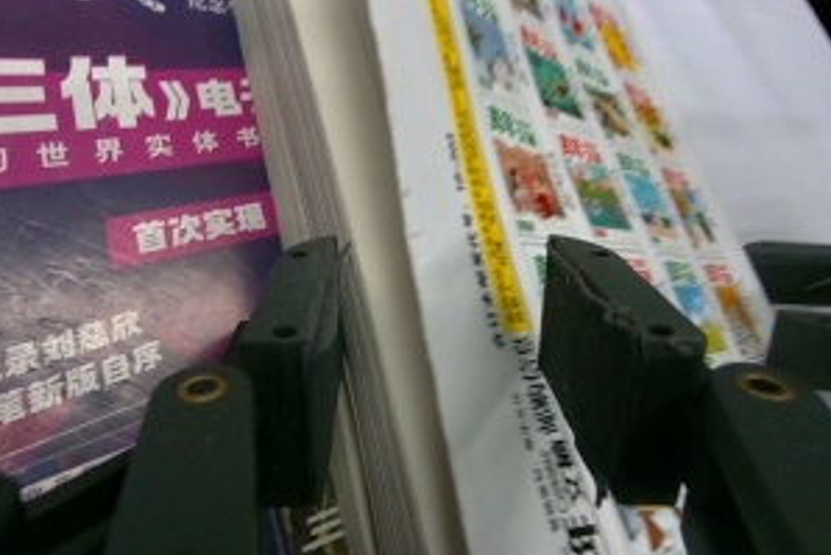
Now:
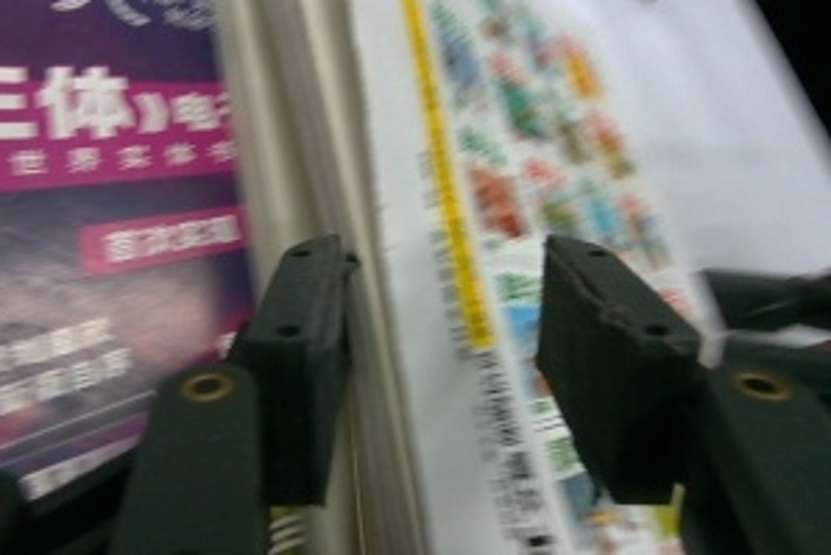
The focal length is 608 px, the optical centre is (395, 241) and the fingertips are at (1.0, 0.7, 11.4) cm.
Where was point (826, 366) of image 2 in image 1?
out of view
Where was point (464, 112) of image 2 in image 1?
[491, 90]
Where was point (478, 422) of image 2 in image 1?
[519, 409]
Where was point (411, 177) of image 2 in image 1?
[439, 159]
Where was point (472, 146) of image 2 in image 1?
[501, 125]
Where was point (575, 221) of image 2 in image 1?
[613, 198]
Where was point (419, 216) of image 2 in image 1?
[449, 199]
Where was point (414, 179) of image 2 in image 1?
[442, 161]
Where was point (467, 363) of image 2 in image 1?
[504, 349]
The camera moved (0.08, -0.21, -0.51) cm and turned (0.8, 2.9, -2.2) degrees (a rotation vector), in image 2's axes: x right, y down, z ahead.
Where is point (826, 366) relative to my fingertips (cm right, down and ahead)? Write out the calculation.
Same point in image 1: out of view, so can't triangulate
Depth by eye: about 18.4 cm
Right of the camera: about 13.2 cm
Down from the camera: about 3.8 cm
From the fingertips = (right, down, depth) - fingertips = (13.2, 3.8, 18.4) - (1.0, 0.7, 11.4) = (12.2, 3.1, 7.0) cm
Is that point where the fingertips would close? no
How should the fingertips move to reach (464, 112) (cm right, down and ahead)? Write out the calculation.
Same point in image 1: (491, 90)
Lens distortion: small
With the camera's turn undone = (491, 90) rotated by (-0.8, -2.9, 2.2) degrees = (465, 103)
Shift in y = 103 - 112 = -9 px, too small to triangulate
Depth by eye: about 17.1 cm
Right of the camera = (x - centre x) * depth / focal length = (464 - 395) * 17.1 / 608 = 1.9 cm
Down from the camera = (y - centre y) * depth / focal length = (112 - 241) * 17.1 / 608 = -3.6 cm
From the fingertips = (right, down, depth) - fingertips = (1.9, -3.6, 17.1) - (1.0, 0.7, 11.4) = (0.9, -4.3, 5.7) cm
Is that point where the fingertips would close? no
